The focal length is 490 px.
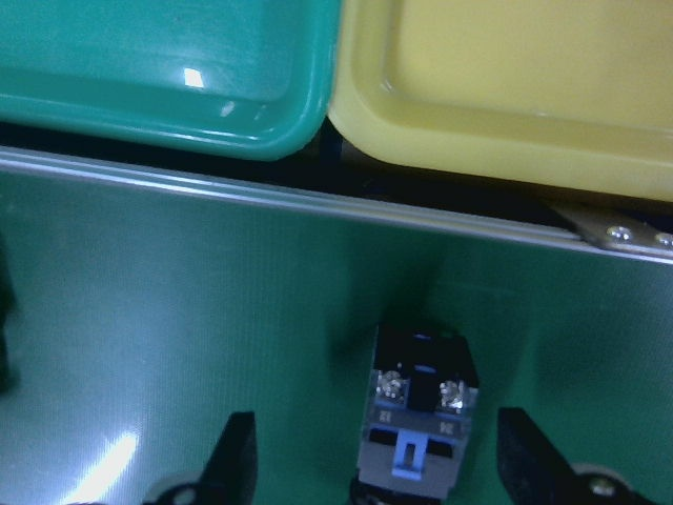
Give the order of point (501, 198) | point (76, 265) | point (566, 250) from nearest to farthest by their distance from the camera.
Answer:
point (566, 250)
point (76, 265)
point (501, 198)

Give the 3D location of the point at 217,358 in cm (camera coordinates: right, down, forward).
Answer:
(-4.4, 3.8, 17.7)

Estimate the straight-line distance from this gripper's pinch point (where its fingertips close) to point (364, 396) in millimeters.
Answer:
16

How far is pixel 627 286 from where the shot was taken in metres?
0.151

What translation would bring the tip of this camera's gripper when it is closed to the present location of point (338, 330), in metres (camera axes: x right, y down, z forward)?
(-0.012, -0.031, 0.008)

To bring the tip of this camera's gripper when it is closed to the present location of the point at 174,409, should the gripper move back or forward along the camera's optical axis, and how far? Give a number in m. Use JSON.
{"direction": "forward", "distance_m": 0.027}

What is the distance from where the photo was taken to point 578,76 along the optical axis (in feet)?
0.636

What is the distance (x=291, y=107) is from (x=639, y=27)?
0.137 metres

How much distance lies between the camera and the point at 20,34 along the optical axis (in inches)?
8.38

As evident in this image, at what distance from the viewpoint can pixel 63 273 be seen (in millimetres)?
174

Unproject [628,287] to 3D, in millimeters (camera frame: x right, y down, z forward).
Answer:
(90, 11, 151)

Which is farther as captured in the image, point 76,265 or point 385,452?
point 76,265

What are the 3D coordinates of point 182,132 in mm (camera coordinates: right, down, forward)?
(-61, -47, 189)

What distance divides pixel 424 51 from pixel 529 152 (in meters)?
0.060

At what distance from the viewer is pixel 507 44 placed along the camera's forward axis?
193 millimetres

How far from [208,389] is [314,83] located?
11.9 cm

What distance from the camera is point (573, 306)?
15.5 cm

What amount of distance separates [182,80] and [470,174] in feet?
0.416

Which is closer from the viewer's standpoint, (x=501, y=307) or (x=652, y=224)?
(x=501, y=307)

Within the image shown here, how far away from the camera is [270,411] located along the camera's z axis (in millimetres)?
182

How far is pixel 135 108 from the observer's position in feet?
0.640

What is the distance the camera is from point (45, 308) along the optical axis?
0.180 meters

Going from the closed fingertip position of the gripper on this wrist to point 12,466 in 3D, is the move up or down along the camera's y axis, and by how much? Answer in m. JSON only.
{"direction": "down", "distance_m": 0.033}

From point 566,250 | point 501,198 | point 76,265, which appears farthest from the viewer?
point 501,198

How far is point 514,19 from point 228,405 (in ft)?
0.605

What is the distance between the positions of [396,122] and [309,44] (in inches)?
1.65
